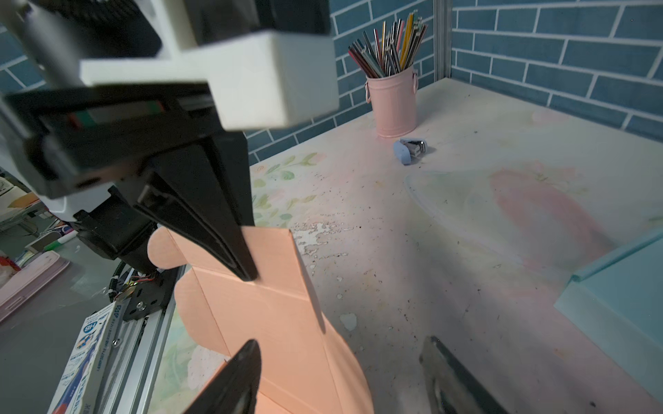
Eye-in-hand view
<question>depth of the point at <511, 65>
Report lengths in meters. Return JSON.</question>
<answer>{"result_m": 0.499}</answer>
<question>depth of the point at <484, 322>
Report lengths in meters. Return JSON.</question>
<answer>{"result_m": 0.229}</answer>
<question>depth of the point at <76, 39>
Report lengths in meters. Return JSON.</question>
<answer>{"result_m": 0.090}</answer>
<question>depth of the point at <281, 337>
Report lengths in meters. Return JSON.</question>
<answer>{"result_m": 0.158}</answer>
<question>depth of the point at <382, 219>
Report lengths in meters. Return JSON.</question>
<answer>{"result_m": 0.358}</answer>
